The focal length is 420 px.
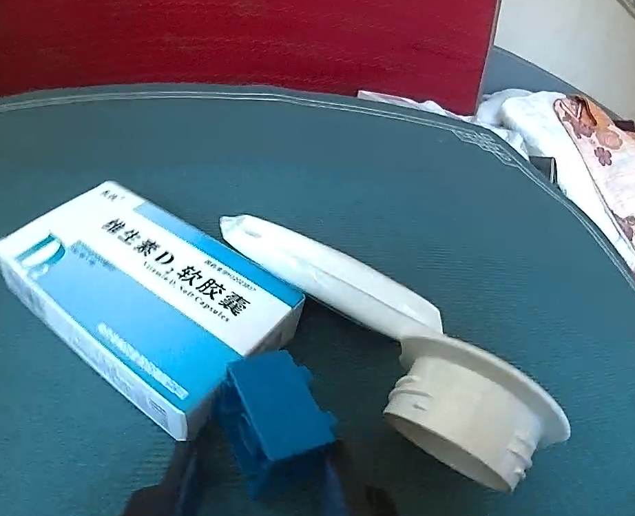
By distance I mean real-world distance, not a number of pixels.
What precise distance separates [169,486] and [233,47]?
3.630 feet

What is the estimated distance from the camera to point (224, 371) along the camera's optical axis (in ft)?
0.385

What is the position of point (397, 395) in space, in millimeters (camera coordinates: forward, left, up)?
(115, -23, -38)

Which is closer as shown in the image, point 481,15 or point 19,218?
point 19,218

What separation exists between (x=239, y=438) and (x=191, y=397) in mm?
18

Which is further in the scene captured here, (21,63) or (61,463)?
(21,63)

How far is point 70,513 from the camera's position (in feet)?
0.291

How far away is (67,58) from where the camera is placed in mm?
806

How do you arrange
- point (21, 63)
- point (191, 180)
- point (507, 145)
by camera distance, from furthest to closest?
point (21, 63)
point (507, 145)
point (191, 180)

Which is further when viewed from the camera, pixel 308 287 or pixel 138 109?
pixel 138 109

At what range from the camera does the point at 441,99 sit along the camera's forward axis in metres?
1.407

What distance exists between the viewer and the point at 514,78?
1.635 m

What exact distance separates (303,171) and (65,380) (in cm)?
20.6

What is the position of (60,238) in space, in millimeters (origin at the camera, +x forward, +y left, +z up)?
(144, 98, 12)

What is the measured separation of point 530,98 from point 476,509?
1645 millimetres

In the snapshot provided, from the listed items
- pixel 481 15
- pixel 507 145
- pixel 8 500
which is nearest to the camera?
pixel 8 500

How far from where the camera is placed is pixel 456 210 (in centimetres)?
29.9

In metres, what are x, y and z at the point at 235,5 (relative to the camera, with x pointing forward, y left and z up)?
(0.938, 0.175, 0.657)

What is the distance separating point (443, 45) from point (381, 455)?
4.831 feet

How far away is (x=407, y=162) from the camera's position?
34.6cm

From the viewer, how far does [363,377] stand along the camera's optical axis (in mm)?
157

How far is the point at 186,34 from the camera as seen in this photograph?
922mm

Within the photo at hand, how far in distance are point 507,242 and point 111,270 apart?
10.03 inches
